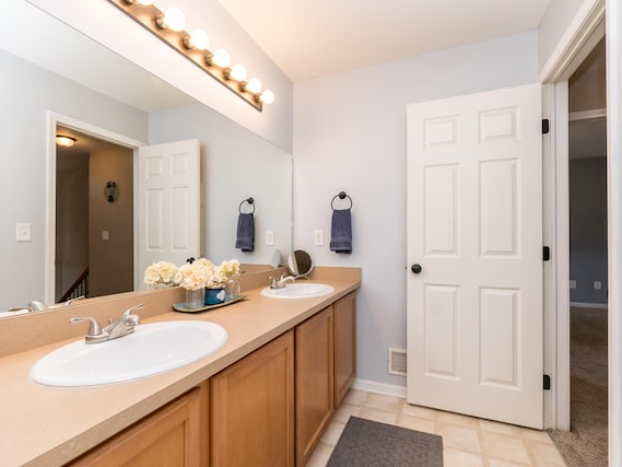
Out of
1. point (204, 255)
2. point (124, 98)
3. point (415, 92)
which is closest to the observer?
point (124, 98)

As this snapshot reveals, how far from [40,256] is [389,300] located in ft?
6.14

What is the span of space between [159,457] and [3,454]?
0.30 metres

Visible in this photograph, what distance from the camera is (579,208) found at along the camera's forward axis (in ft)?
15.3

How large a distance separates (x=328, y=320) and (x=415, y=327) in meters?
0.66

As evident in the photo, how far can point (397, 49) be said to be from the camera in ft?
6.59

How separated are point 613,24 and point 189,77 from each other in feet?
5.34

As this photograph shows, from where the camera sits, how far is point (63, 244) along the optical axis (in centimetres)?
101

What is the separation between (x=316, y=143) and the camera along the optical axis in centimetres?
233

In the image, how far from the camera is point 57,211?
3.23 ft

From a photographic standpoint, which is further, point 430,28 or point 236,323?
point 430,28

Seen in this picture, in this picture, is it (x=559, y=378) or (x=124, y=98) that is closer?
(x=124, y=98)

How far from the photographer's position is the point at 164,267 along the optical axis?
1345mm

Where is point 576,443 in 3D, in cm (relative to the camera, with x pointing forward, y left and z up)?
(162, -139, -110)

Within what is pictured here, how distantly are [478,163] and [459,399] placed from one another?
4.70 ft

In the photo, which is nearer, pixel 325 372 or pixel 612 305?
pixel 612 305

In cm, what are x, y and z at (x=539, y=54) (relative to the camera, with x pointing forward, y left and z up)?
(180, -133, 105)

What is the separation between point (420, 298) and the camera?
77.3 inches

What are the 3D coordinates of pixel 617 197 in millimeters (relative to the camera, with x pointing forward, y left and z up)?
(1018, -1004, 118)

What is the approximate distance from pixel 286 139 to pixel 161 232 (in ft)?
4.21

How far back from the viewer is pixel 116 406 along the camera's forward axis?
0.58 m

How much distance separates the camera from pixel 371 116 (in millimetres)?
2189

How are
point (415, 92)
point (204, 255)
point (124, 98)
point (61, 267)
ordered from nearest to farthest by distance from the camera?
1. point (61, 267)
2. point (124, 98)
3. point (204, 255)
4. point (415, 92)
